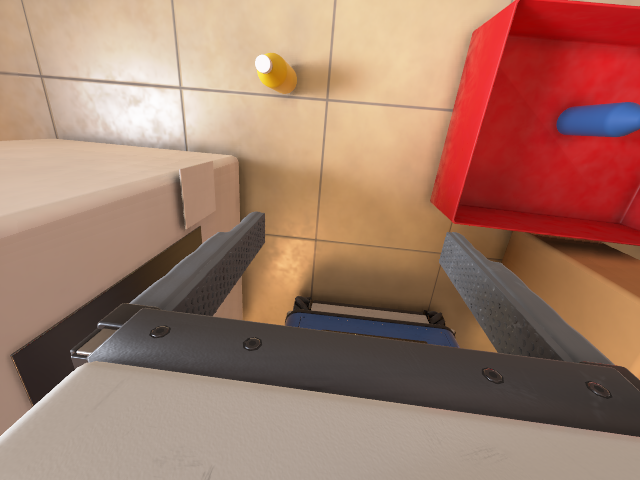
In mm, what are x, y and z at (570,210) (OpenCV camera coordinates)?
(736, -87, 835)

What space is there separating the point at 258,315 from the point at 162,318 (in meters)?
1.06

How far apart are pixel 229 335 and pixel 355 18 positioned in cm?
87.1

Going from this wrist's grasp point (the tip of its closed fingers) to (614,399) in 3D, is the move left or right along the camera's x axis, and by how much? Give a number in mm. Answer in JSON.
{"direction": "right", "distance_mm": 43}

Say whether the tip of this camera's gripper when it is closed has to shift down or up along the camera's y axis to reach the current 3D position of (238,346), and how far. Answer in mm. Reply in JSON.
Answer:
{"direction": "down", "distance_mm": 28}

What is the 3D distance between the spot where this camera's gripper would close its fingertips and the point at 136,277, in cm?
40.8

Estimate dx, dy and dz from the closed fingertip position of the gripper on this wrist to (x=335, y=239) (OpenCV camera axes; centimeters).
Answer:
(2.8, 0.0, 73.2)

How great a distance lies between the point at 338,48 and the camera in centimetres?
74.0

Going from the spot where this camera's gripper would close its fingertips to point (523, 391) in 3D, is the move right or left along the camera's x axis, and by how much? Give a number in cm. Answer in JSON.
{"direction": "right", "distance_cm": 2.3}

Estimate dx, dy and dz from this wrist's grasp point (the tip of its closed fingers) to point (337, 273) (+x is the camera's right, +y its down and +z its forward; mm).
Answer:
(37, 118, 779)

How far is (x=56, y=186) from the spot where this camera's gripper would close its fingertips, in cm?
43.3

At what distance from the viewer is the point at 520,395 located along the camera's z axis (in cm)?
6.3

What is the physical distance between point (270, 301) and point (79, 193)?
2.474ft

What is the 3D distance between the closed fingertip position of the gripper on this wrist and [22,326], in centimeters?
35.5

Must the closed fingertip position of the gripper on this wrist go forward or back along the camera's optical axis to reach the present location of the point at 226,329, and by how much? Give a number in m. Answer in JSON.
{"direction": "back", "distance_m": 0.132}

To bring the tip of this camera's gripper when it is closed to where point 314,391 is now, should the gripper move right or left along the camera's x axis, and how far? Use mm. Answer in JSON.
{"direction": "left", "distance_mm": 25}

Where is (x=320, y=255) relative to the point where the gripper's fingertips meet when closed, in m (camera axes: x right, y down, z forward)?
(-0.022, 0.055, 0.759)

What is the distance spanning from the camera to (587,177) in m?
0.80

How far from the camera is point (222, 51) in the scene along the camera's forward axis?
76.5 centimetres

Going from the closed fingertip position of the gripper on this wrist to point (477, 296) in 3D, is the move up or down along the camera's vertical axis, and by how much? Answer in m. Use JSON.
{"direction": "down", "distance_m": 0.031}
